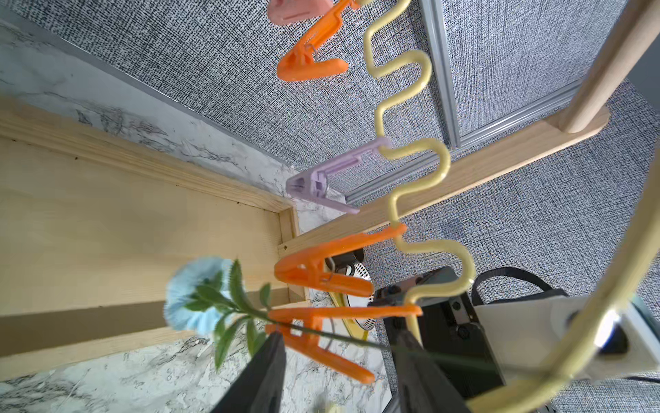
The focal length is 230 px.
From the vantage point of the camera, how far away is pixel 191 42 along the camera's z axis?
15.44 inches

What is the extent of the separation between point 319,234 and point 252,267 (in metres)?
0.145

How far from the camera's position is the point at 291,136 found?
64.3 cm

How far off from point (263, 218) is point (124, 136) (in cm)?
26.4

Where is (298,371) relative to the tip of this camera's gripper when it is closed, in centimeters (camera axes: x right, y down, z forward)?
(-8.0, 25.6, 37.3)

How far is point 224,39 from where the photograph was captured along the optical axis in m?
0.402

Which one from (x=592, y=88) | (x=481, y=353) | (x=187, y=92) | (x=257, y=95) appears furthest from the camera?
(x=257, y=95)

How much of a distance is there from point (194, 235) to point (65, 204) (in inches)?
5.66

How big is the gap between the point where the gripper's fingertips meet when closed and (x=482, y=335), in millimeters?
111

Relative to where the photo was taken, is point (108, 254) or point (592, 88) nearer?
point (592, 88)

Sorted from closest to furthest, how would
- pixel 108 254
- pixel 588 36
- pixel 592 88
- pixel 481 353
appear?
pixel 481 353
pixel 592 88
pixel 108 254
pixel 588 36

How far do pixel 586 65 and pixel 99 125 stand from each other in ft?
3.721

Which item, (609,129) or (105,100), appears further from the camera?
(609,129)

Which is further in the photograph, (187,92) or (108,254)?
(187,92)

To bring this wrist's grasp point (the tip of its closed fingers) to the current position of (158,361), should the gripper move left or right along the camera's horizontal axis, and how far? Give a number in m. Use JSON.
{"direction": "left", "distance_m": 0.224}

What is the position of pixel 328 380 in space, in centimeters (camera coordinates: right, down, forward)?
(-2.0, 36.7, 53.4)

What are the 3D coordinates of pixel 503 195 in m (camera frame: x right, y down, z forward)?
(0.547, -0.047, 0.760)

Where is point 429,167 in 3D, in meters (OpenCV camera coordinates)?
(0.358, -0.158, 0.893)

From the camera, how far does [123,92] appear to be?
36.8 centimetres

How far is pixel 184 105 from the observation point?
47.4 centimetres

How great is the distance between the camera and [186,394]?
0.985 feet

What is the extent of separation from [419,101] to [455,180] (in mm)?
363

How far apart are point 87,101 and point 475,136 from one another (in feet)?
3.255

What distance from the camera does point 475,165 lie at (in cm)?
35.5

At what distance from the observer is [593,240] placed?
0.635m

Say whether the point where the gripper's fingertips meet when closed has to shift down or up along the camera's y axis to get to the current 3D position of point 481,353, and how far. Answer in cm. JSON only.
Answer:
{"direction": "down", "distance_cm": 3.4}

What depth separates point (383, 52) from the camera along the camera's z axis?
19.32 inches
